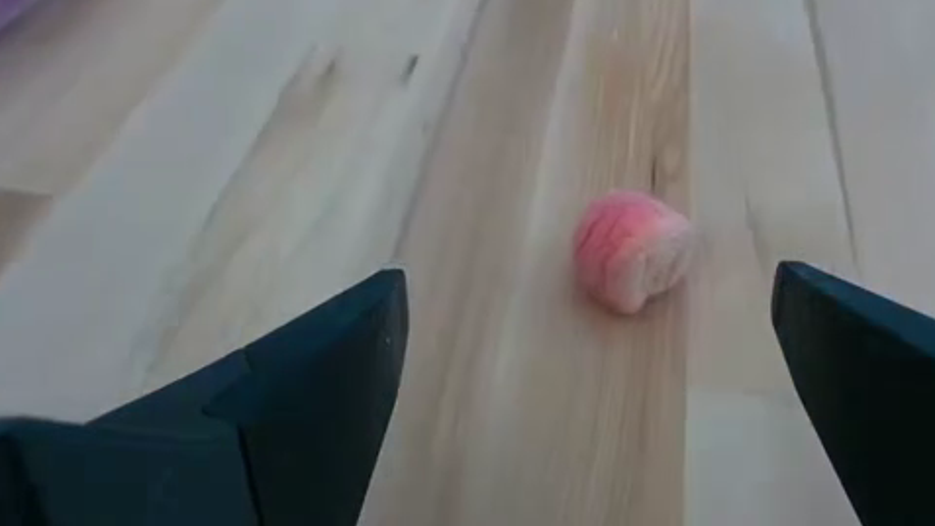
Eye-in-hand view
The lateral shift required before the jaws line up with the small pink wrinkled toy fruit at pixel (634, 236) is 13 millimeters right.
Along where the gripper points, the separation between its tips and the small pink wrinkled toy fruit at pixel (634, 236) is 34 millimeters.
